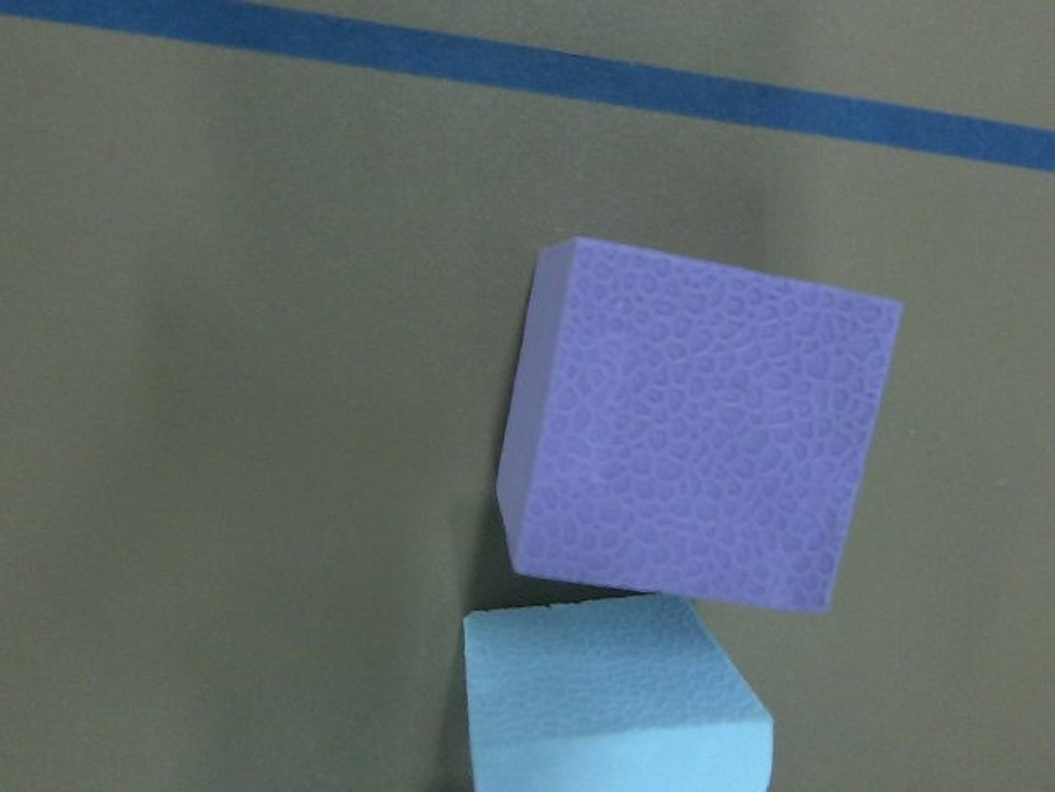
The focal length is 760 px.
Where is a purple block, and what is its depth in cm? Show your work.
Pixel: (701, 447)
Endpoints: (658, 592), (723, 267)
Size in the image = √((723 - 658)² + (592 - 267)²) = 331 px
Real size ≈ 5.9 cm
Distance = focal length · real size / size in the image = 760 · 5.9 / 331 = 13.5 cm
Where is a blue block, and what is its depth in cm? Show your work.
Pixel: (602, 711)
Endpoints: (467, 693), (754, 693)
Size in the image = 754 - 467 = 287 px
Real size ≈ 5.9 cm
Distance = focal length · real size / size in the image = 760 · 5.9 / 287 = 15.6 cm
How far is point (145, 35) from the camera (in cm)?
16.9
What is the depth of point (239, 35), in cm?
17.1
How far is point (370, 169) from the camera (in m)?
0.179
